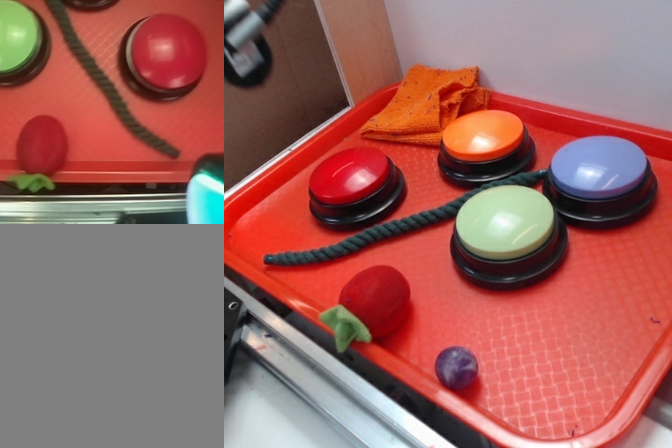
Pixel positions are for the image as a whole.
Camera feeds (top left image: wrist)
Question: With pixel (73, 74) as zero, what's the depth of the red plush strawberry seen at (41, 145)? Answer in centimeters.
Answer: -4.1 cm

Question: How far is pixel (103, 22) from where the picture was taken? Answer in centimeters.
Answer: 27.3 cm

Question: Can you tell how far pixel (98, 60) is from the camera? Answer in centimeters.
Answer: 26.7 cm

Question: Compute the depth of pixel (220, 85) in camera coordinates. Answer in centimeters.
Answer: 27.8 cm

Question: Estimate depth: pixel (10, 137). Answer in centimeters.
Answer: 25.0 cm

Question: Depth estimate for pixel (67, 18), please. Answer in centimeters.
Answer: 26.3 cm

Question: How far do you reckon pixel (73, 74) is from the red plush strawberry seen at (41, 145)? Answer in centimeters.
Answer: 8.1 cm

